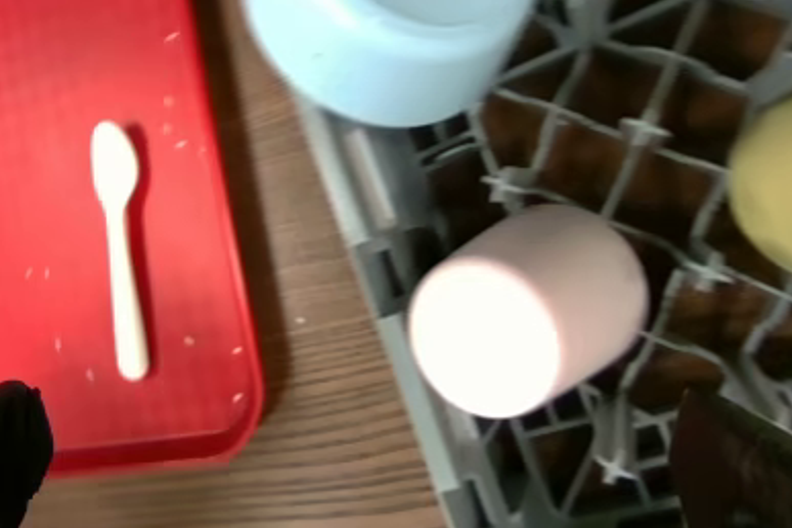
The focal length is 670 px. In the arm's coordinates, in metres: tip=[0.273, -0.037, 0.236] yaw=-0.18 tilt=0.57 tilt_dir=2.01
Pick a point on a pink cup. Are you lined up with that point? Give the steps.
Pink cup: pixel (531, 305)
Spot straight below the gripper: (496, 291)
Offset right in the image ≈ 0.012 m
Offset up in the image ≈ -0.004 m
Image right, in the arm's axes = (cos(yaw), sin(yaw)) = (cos(-0.18), sin(-0.18)) = (0.984, -0.179)
Image up, in the arm's axes = (-sin(yaw), cos(yaw)) = (0.179, 0.984)
Move = offset right × image right + offset up × image up = 0.012 × (0.984, -0.179) + (-0.004) × (0.179, 0.984) = (0.011, -0.006) m
Goal = tip + move = (0.273, -0.037) + (0.011, -0.006) = (0.284, -0.043) m
Distance to move = √(0.011² + (-0.006)²) = 0.013 m
Lined up (within 0.02 m)? 0.013 < 0.02, so yes
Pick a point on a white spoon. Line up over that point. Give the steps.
White spoon: pixel (117, 168)
Spot straight below the gripper: (496, 291)
Offset right in the image ≈ -0.246 m
Offset up in the image ≈ 0.046 m
Image right, in the arm's axes = (cos(yaw), sin(yaw)) = (cos(-0.18), sin(-0.18)) = (0.984, -0.179)
Image up, in the arm's axes = (-sin(yaw), cos(yaw)) = (0.179, 0.984)
Move = offset right × image right + offset up × image up = -0.246 × (0.984, -0.179) + 0.046 × (0.179, 0.984) = (-0.234, 0.089) m
Goal = tip + move = (0.273, -0.037) + (-0.234, 0.089) = (0.039, 0.052) m
Distance to move = √((-0.234)² + 0.089²) = 0.250 m
Lined up before moving (within 0.02 m)? 0.250 ≥ 0.02, so no
